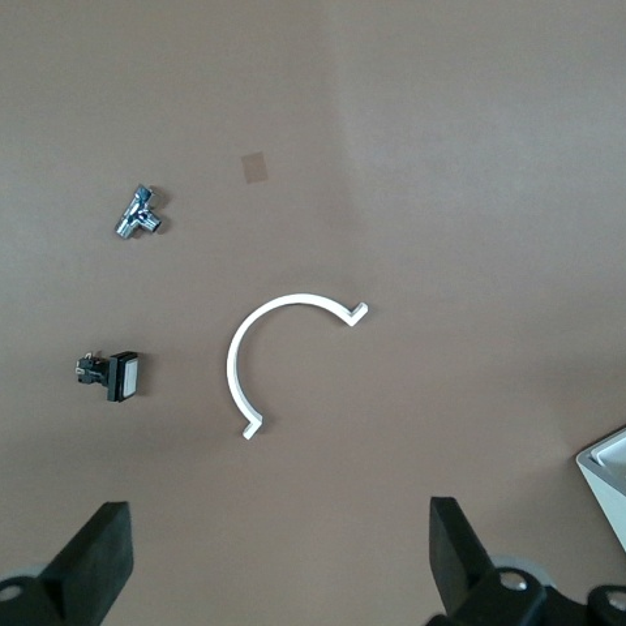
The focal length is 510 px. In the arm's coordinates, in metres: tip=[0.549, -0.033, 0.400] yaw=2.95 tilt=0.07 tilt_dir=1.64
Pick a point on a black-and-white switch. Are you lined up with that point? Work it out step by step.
Black-and-white switch: at (112, 376)
Going straight down, the gripper lands at: (298, 319)
Error right in the image ~ -0.198 m
Error up in the image ~ -0.050 m
Image right, in the arm's axes = (cos(yaw), sin(yaw)) = (cos(2.95), sin(2.95)) = (-0.982, 0.190)
Image up, in the arm's axes = (-sin(yaw), cos(yaw)) = (-0.190, -0.982)
Move = error right * image right + error up * image up = -0.198 * (-0.982, 0.190) + (-0.050) * (-0.190, -0.982) = (0.204, 0.011) m
Target = tip + move = (0.549, -0.033) + (0.204, 0.011) = (0.753, -0.022) m
Length of the move = sqrt(0.204**2 + 0.011**2) = 0.204 m
Lined up (within 0.02 m)? 0.204 >= 0.02, so no
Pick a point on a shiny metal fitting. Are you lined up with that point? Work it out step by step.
Shiny metal fitting: at (137, 214)
Going straight down, the gripper lands at: (298, 319)
Error right in the image ~ -0.167 m
Error up in the image ~ 0.118 m
Image right, in the arm's axes = (cos(yaw), sin(yaw)) = (cos(2.95), sin(2.95)) = (-0.982, 0.190)
Image up, in the arm's axes = (-sin(yaw), cos(yaw)) = (-0.190, -0.982)
Move = error right * image right + error up * image up = -0.167 * (-0.982, 0.190) + 0.118 * (-0.190, -0.982) = (0.142, -0.148) m
Target = tip + move = (0.549, -0.033) + (0.142, -0.148) = (0.691, -0.181) m
Length of the move = sqrt(0.142**2 + (-0.148)**2) = 0.205 m
Lined up (within 0.02 m)? 0.205 >= 0.02, so no
